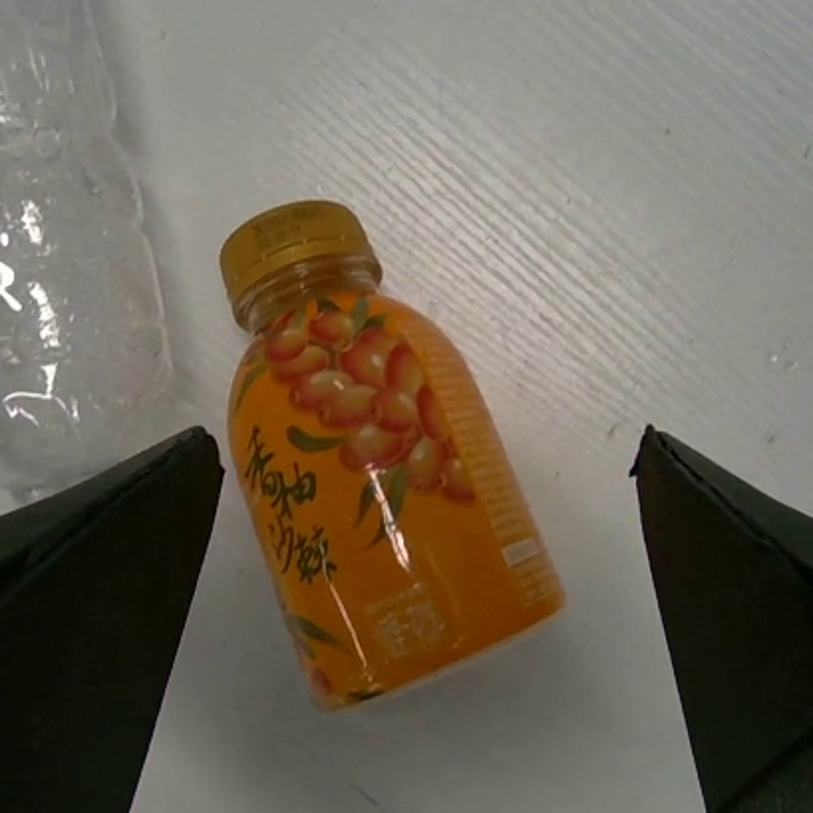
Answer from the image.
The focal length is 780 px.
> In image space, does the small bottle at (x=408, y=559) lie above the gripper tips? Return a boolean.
False
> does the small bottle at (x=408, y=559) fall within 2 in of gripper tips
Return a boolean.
True
